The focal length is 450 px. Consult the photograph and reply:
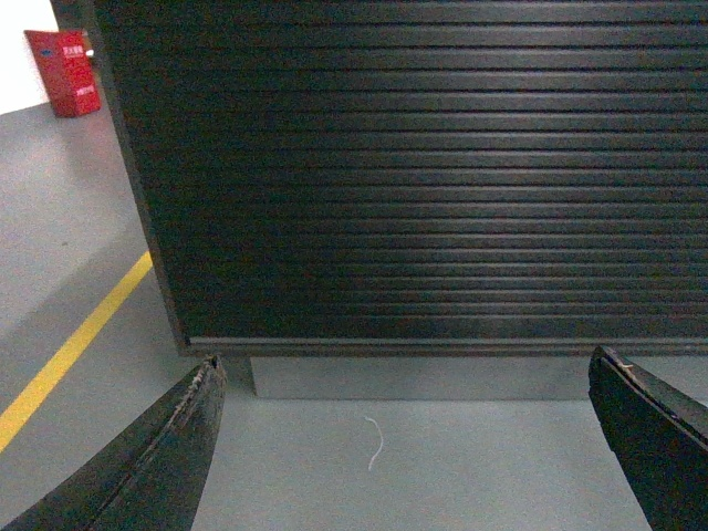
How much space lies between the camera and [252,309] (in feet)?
2.175

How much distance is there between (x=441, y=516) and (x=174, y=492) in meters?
0.635

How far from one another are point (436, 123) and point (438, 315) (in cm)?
28.0

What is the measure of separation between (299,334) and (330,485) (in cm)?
23.1

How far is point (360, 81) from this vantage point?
0.515 metres

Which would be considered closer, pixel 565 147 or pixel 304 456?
pixel 565 147

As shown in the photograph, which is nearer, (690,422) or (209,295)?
(690,422)

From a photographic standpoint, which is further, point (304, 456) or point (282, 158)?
point (304, 456)

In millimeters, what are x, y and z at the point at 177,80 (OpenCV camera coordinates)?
(-200, -213, 478)

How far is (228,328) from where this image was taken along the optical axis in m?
0.707

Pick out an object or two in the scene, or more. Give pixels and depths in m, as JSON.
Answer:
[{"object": "grey smooth floor", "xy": [443, 466], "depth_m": 0.671}]

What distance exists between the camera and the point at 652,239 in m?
0.596

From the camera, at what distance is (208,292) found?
0.660 meters

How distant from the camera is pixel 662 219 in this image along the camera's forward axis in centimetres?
57.8

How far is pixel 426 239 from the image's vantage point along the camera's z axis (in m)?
0.602

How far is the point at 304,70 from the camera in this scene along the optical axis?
1.610 feet

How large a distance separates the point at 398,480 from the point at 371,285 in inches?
11.64

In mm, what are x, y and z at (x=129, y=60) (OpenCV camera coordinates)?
(-257, -239, 488)
